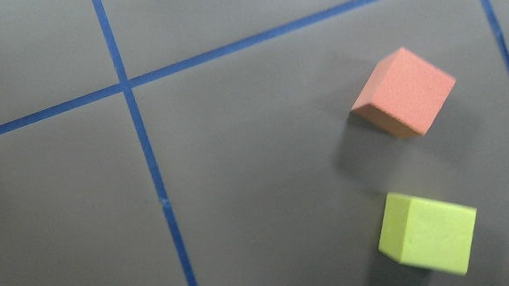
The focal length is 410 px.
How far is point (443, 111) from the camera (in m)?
0.443
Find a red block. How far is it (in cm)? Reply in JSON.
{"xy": [405, 92], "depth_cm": 38.5}
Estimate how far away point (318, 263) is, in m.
0.437
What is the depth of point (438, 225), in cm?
38.0
